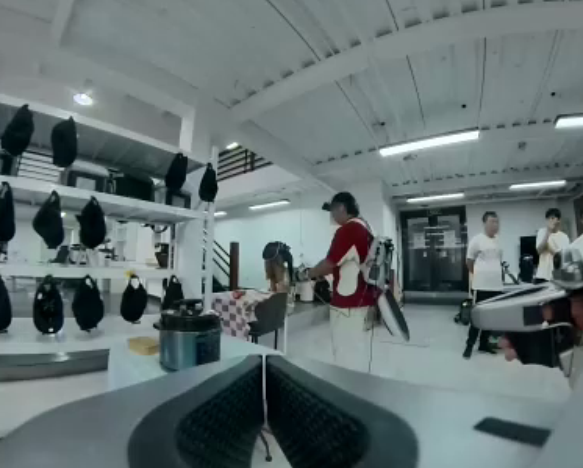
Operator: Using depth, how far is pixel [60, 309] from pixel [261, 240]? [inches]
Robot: 193.3 inches
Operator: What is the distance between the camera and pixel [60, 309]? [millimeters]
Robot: 815 millimeters
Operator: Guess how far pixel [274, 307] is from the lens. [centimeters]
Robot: 229.1 centimeters
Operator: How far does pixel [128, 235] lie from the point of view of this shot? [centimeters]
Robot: 481.2 centimeters
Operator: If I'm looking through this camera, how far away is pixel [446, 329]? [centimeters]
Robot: 356.9 centimeters
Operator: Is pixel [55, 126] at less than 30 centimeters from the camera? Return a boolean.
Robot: false
